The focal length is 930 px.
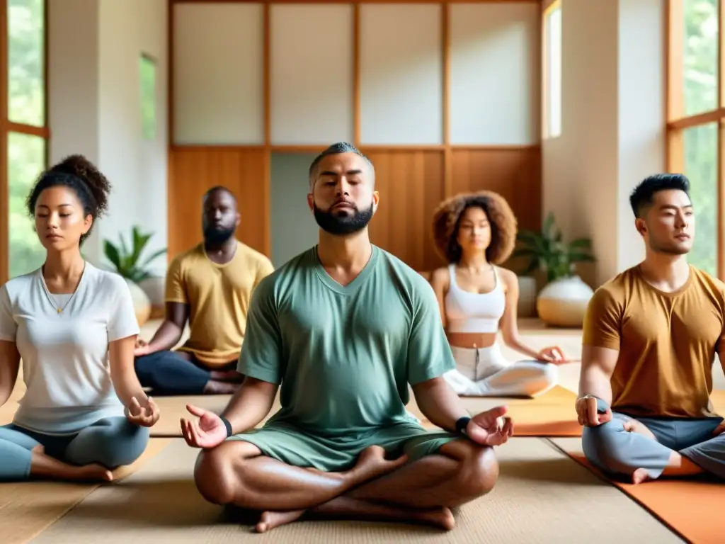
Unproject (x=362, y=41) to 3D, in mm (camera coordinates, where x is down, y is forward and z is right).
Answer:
(-2662, 10703, -4)

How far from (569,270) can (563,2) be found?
2883mm

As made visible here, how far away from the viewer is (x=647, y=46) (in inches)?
305

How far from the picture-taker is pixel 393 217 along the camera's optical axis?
1085cm

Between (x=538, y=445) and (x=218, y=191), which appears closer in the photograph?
(x=538, y=445)

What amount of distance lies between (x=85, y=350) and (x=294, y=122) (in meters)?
8.12

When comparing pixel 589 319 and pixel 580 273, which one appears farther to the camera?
pixel 580 273

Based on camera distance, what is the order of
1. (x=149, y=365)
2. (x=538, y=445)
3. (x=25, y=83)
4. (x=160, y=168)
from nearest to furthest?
(x=538, y=445), (x=149, y=365), (x=25, y=83), (x=160, y=168)

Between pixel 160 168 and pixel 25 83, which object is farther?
pixel 160 168

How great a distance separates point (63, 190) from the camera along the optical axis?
2826mm

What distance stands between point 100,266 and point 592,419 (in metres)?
6.40

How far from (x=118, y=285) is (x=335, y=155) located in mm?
872

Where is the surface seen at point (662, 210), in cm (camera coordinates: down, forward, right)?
(-20, 292, 95)

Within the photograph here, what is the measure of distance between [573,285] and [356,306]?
6150 millimetres

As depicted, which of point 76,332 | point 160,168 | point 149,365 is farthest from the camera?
point 160,168

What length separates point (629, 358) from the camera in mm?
2998

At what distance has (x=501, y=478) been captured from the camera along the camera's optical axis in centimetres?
290

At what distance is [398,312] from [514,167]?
27.7 feet

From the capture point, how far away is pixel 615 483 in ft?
9.18

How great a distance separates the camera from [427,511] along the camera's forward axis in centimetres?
241

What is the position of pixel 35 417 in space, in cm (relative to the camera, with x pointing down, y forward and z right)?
(45, 288, -102)

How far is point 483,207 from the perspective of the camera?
15.1ft

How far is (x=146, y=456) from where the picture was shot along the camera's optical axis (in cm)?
318
